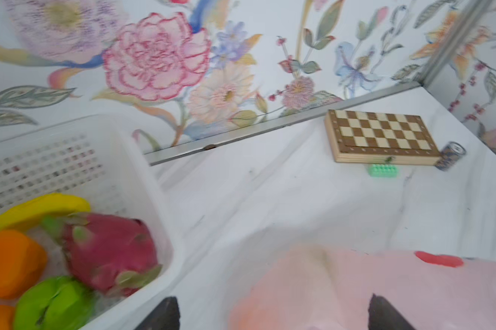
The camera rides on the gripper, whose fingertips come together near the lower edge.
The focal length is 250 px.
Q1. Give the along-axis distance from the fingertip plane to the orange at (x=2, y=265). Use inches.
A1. Close to 5.9 inches.

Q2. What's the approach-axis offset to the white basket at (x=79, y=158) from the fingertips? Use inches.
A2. Still 11.1 inches.

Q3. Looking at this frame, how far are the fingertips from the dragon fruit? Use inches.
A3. I estimate 10.6 inches.

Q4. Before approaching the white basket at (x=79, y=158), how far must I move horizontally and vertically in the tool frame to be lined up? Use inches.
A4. You'd move 11.5 inches to the left and 2.6 inches down.

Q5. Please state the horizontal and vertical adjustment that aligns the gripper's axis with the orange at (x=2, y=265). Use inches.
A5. The alignment correction needed for the orange at (x=2, y=265) in the tool frame is 12.3 inches to the left and 5.3 inches down.

